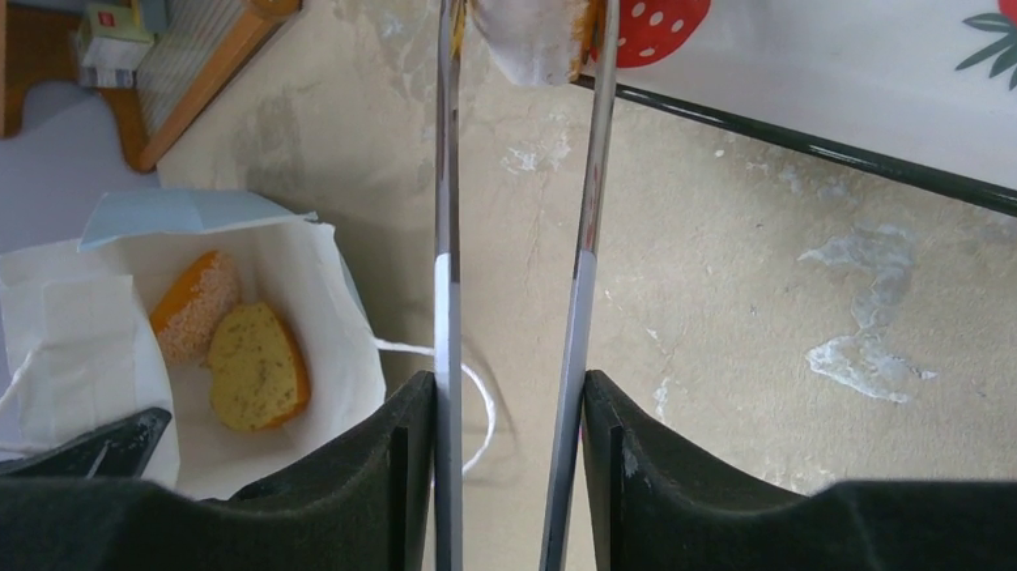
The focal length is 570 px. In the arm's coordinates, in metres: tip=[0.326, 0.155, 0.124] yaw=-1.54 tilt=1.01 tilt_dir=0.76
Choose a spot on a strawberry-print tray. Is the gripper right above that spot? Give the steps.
Strawberry-print tray: pixel (903, 88)
Spot straight below the gripper: (715, 320)
Error right in the image: about 0.056 m
Error up in the image: about 0.078 m
Image right, in the arm's axes = (cos(yaw), sin(yaw)) = (cos(-1.54), sin(-1.54)) = (0.031, -1.000)
Image up, in the arm's axes = (-sin(yaw), cos(yaw)) = (1.000, 0.031)
Move = error right * image right + error up * image up = 0.056 * (0.031, -1.000) + 0.078 * (1.000, 0.031) = (0.080, -0.054) m
New position = tip + move = (0.326, 0.155) + (0.080, -0.054) = (0.406, 0.101) m
Length of the move = sqrt(0.080^2 + (-0.054)^2) = 0.097 m
Lined up (within 0.02 m)? 0.097 >= 0.02, so no
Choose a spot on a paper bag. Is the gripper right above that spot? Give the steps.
Paper bag: pixel (80, 288)
Spot straight below the gripper: (715, 320)
Error right in the image: about -0.267 m
Error up in the image: about 0.004 m
Image right, in the arm's axes = (cos(yaw), sin(yaw)) = (cos(-1.54), sin(-1.54)) = (0.031, -1.000)
Image up, in the arm's axes = (-sin(yaw), cos(yaw)) = (1.000, 0.031)
Move = error right * image right + error up * image up = -0.267 * (0.031, -1.000) + 0.004 * (1.000, 0.031) = (-0.004, 0.267) m
New position = tip + move = (0.326, 0.155) + (-0.004, 0.267) = (0.322, 0.422) m
Length of the move = sqrt((-0.004)^2 + 0.267^2) = 0.267 m
Lined up (within 0.02 m)? 0.267 >= 0.02, so no
